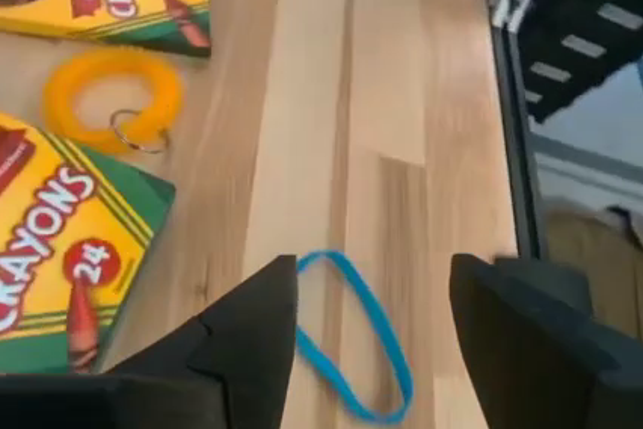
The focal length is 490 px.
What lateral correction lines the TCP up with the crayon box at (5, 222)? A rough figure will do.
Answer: I'd say 11 cm left.
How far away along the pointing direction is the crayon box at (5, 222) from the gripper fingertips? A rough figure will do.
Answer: It's 4 cm.
